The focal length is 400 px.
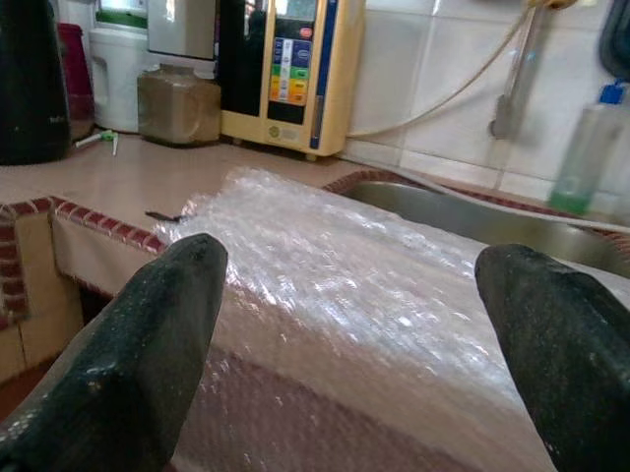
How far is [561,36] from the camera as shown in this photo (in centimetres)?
64.1

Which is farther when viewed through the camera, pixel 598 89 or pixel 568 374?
pixel 598 89

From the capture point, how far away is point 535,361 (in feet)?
0.249

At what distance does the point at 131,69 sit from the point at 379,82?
1.491 ft

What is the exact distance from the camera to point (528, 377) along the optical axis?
0.079 metres

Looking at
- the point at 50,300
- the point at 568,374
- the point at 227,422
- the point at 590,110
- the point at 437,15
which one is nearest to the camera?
the point at 568,374

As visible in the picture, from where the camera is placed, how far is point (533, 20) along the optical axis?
628mm

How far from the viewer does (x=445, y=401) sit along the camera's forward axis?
9.09 inches

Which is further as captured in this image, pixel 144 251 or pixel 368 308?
pixel 144 251

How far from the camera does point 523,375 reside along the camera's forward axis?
0.264 feet

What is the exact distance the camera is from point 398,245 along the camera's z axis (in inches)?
12.86

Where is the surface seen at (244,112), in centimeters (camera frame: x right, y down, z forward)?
(-12.6, -21.0, 70.3)

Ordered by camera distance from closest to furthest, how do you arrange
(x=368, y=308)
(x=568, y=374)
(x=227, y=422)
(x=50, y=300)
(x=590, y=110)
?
(x=568, y=374)
(x=368, y=308)
(x=227, y=422)
(x=50, y=300)
(x=590, y=110)

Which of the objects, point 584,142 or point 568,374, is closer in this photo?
point 568,374

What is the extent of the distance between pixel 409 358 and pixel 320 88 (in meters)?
0.514

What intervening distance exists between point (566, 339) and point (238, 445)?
316 millimetres

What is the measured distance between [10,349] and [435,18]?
793 mm

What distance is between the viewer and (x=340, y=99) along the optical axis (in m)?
0.681

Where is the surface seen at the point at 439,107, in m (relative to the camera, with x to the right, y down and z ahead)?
(0.236, -0.230, 0.736)

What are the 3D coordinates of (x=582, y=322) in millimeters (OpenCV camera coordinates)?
(45, 16, 66)

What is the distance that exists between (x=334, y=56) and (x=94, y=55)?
0.423 metres

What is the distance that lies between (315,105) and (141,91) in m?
0.294

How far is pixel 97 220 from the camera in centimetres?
36.6
